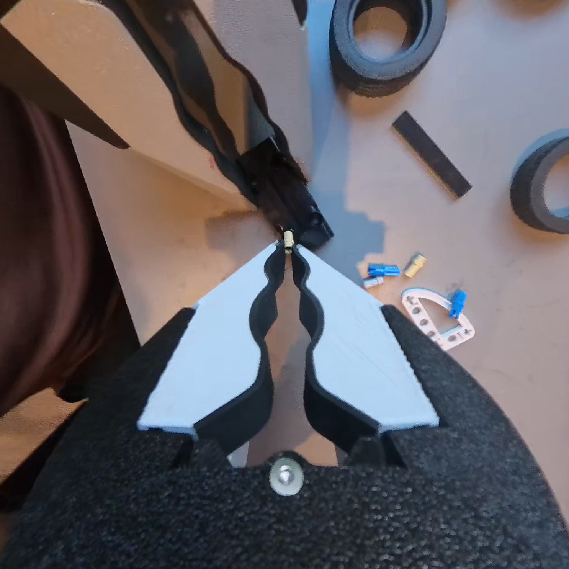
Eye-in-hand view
- Roughly how much farther back than the surface at column 356, row 301 is the block near column 296, row 206? Tell me briefly.
- Something like 5.2 centimetres.
- Of the surface at column 308, row 220 and the surface at column 46, row 520, which is a longer way from the camera? Tell me briefly.
- The surface at column 308, row 220.
- How far is the surface at column 160, row 219 from me, looking through this camera? Tell me briefly.
- It's roughly 16.9 centimetres from the lens.
- Roughly how far is the block near column 296, row 206 from the surface at column 270, row 221 in the actual scene? Tell me briefly.
- Looks like 1.5 centimetres.
- Tell me how far into the scene the surface at column 461, row 189 sits, measured from the camera. Tell me briefly.
- I'd say 14.5 centimetres.
- From where this photo was taken, how far away is the surface at column 270, row 221? Tell me briefly.
- Depth: 15.6 centimetres.
- What is the distance between the surface at column 46, row 520 and the surface at column 356, row 301, measured point to point? Tell me briefly.
- That's roughly 8.5 centimetres.
- I'd like the distance from the camera to the surface at column 475, row 156. Tell me briefly.
- I'd estimate 14.3 centimetres.
